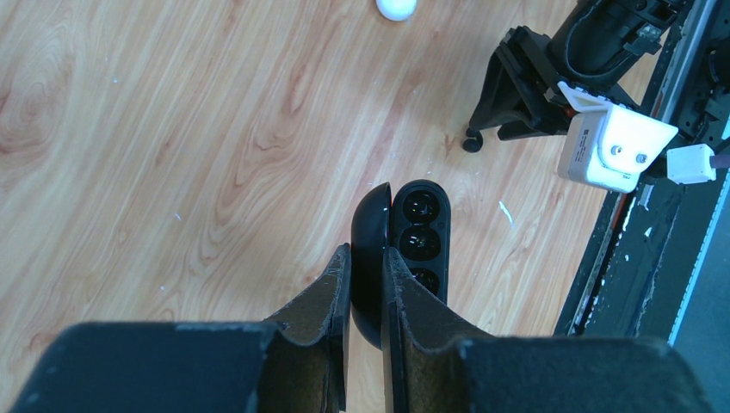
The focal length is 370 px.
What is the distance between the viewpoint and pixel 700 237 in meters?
0.460

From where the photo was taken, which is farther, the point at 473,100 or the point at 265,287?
the point at 473,100

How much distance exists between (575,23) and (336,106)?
0.205m

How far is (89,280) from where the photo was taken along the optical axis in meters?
0.314

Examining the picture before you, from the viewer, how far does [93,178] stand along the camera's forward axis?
0.313 metres

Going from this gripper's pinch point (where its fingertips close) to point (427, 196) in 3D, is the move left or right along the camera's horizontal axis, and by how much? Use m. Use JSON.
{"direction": "right", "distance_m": 0.023}

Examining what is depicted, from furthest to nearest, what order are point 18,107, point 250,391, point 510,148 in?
point 510,148
point 18,107
point 250,391

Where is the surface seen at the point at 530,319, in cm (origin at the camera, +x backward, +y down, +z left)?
(-41.3, 12.2, -17.7)

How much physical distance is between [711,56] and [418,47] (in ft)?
1.217

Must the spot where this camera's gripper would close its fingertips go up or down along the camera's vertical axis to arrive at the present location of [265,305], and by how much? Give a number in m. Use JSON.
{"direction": "down", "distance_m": 0.072}

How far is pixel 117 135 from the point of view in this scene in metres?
0.316

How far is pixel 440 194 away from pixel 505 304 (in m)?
0.305

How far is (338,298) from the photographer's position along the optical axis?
0.305 ft

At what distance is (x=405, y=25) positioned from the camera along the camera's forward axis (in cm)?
37.1

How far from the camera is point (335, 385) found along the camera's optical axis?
0.065m

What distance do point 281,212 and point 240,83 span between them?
123mm

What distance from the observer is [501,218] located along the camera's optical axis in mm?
401

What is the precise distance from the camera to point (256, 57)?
13.41 inches

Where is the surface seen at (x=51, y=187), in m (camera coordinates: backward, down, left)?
(-0.306, -0.019, 0.267)

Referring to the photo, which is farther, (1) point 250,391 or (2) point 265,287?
(2) point 265,287

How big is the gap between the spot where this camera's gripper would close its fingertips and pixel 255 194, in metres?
0.224

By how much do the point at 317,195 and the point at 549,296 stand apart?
11.14 inches

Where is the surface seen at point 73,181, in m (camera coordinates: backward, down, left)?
(-0.310, -0.024, 0.251)

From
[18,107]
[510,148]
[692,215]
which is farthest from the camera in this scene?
[692,215]

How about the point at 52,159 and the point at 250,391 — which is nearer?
the point at 250,391

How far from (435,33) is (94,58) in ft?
1.021

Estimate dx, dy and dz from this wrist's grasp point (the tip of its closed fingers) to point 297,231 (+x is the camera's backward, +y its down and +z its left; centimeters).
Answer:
(-20.4, 0.2, 6.9)
